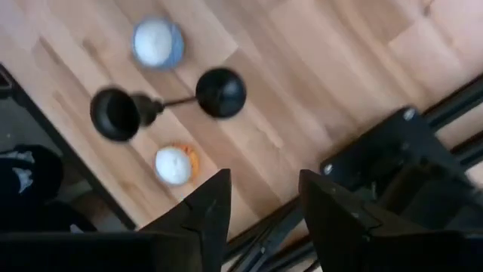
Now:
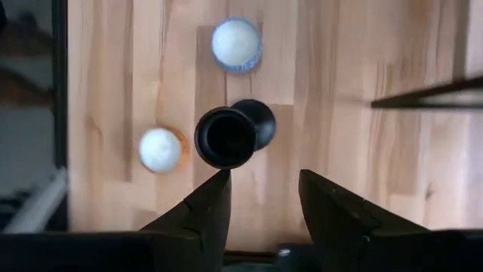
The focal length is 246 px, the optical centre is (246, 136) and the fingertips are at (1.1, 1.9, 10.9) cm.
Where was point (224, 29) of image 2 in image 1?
[139, 40]
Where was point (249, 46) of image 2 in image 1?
[164, 35]
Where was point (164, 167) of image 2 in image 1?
[185, 174]
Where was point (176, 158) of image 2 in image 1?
[188, 162]
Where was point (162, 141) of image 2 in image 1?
[170, 157]
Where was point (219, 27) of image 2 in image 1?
[135, 42]
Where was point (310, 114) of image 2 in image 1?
[257, 41]
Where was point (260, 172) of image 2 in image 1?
[262, 122]
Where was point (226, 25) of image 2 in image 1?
[138, 36]
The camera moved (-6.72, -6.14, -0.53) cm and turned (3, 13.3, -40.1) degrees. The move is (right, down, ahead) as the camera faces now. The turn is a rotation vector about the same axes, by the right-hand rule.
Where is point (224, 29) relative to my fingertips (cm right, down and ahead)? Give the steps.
Match in image 1: (139, 40)
Lens distortion: small
Corrected for the turn = (139, 40) rotated by (-3, -13.3, 40.1) degrees = (166, -24)
Shift in x = 166 - 224 = -58 px
Pixels from centre = 166 - 246 = -80 px
Depth = (focal length · move right - pixels from centre · move ahead) / shift = (246 · (-6.72) - (-80) · (-0.53)) / (-58) = (-1653.12 - 42.4) / (-58) = -1695.52 / (-58) = 29.2 cm
Right of the camera = (x - centre x) · depth / focal length = (224 - 246) · 29.2 / 246 = -2.6 cm
Down from the camera = (y - centre y) · depth / focal length = (29 - 136) · 29.2 / 246 = -12.7 cm
Offset = (right, down, depth) - fingertips = (-2.6, -12.7, 29.2) - (1.1, 1.9, 10.9) = (-3.7, -14.6, 18.3) cm
Is that point where the fingertips would close? no
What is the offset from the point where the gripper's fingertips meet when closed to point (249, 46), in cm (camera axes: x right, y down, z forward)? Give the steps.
Match in image 1: (164, 35)
Lens distortion: small
Corrected for the turn = (164, 35) rotated by (-3, -13.3, 40.1) degrees = (191, -7)
Shift in x = 191 - 249 = -58 px
Pixels from centre = 191 - 246 = -55 px
Depth = (focal length · move right - pixels from centre · move ahead) / shift = (246 · (-6.72) - (-55) · (-0.53)) / (-58) = (-1653.12 - 29.15) / (-58) = -1682.27 / (-58) = 29.0 cm
Right of the camera = (x - centre x) · depth / focal length = (249 - 246) · 29.0 / 246 = 0.4 cm
Down from the camera = (y - centre y) · depth / focal length = (46 - 136) · 29.0 / 246 = -10.6 cm
Offset = (right, down, depth) - fingertips = (0.4, -10.6, 29.0) - (1.1, 1.9, 10.9) = (-0.7, -12.5, 18.1) cm
Is that point where the fingertips would close? no
